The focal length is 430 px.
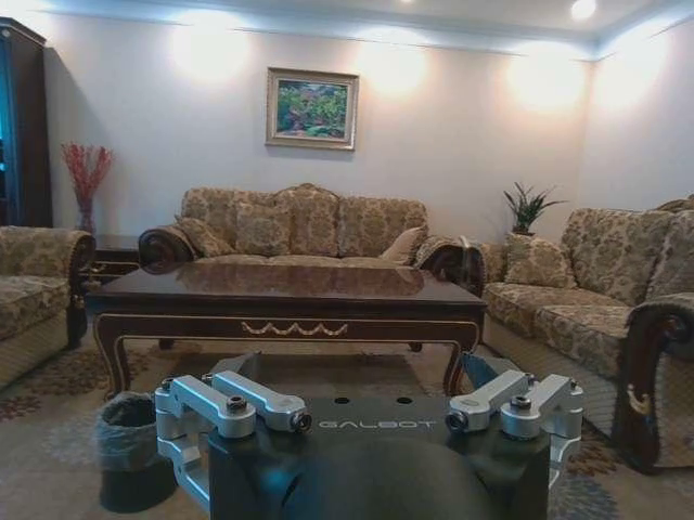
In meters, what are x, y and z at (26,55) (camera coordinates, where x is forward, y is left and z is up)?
(3.233, 2.416, 1.595)

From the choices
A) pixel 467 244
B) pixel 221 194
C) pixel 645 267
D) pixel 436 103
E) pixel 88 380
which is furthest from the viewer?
pixel 436 103

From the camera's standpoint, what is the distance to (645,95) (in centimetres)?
334.3

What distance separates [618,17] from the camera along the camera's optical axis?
138.59 inches

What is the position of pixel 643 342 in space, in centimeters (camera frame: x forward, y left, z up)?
(150.8, -108.3, -28.7)

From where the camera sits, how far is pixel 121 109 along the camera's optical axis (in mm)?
3570

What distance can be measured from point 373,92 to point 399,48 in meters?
0.450

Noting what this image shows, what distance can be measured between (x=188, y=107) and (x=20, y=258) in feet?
6.367

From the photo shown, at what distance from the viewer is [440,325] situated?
1.928 m

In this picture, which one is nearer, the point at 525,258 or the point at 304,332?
the point at 304,332

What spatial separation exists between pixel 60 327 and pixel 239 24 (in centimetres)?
278.3

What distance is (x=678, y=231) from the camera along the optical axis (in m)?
2.069

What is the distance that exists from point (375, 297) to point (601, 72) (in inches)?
138.25

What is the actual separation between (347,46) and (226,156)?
1435mm

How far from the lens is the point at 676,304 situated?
4.626 ft

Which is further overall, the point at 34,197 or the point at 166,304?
the point at 34,197

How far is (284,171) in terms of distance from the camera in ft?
12.456

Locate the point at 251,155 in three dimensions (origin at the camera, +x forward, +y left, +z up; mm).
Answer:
(3741, 798, 951)

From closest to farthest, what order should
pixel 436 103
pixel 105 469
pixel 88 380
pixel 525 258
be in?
pixel 105 469, pixel 88 380, pixel 525 258, pixel 436 103

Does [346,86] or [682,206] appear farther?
[346,86]

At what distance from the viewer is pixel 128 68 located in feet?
11.580

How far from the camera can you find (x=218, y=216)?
3472mm

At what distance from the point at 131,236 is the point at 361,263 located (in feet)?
6.474
